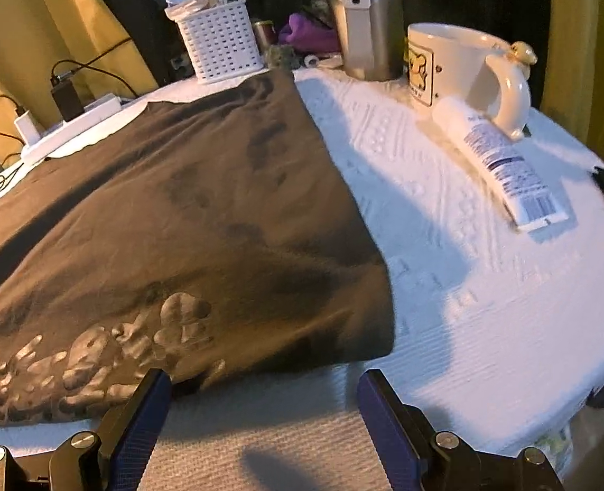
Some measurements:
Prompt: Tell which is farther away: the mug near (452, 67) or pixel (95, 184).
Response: Pixel (95, 184)

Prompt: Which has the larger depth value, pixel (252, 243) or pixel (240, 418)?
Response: Pixel (252, 243)

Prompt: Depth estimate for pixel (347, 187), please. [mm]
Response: 185 millimeters

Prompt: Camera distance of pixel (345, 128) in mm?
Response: 262 millimeters

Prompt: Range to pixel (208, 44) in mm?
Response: 381 millimeters

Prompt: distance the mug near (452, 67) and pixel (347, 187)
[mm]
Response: 151 millimeters

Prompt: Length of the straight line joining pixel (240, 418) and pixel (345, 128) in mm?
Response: 231 millimeters

